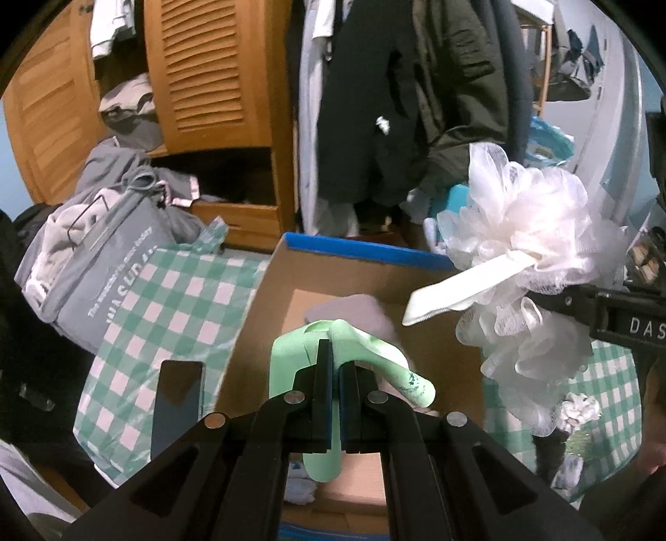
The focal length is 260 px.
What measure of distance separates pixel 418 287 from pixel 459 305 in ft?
0.695

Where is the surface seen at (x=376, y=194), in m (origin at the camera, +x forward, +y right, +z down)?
(0.579, 0.106, -0.206)

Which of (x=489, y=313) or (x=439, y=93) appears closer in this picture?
(x=489, y=313)

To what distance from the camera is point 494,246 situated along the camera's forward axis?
0.118 m

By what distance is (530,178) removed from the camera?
112 mm

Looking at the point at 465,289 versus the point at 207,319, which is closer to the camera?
the point at 465,289

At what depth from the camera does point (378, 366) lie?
11.3 centimetres

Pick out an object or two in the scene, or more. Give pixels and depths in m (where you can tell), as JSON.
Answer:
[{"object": "grey bag", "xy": [104, 266]}, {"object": "wooden louvred wardrobe", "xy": [208, 71]}, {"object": "green-and-white checked cloth", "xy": [167, 316], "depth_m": 0.352}, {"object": "open cardboard box", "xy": [267, 308], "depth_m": 0.280}, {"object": "pale green soft band", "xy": [300, 354]}]

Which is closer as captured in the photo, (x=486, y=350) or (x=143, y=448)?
(x=486, y=350)

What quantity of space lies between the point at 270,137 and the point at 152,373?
1.939 ft

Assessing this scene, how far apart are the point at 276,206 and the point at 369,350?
748 millimetres

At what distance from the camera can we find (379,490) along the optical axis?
21.1 centimetres

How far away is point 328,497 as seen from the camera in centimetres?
20.5

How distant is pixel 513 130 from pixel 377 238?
1.772 feet

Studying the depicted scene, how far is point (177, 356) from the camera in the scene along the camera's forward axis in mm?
316

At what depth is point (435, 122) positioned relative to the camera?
0.490 m

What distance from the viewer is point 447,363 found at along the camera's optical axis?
0.273 meters

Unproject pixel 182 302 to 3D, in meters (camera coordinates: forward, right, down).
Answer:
(0.370, -0.247, 0.036)
